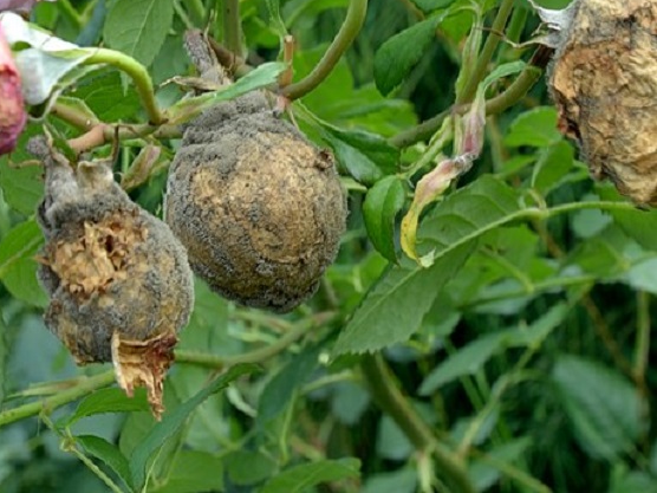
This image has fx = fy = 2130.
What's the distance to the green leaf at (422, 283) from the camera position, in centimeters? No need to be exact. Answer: 53cm
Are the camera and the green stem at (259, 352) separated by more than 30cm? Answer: Yes
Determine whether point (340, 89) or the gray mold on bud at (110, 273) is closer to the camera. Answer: The gray mold on bud at (110, 273)
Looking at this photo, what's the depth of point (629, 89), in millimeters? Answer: 428mm
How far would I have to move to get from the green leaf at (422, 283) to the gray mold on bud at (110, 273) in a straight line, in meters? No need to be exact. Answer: 0.14m
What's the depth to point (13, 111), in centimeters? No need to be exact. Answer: 38cm
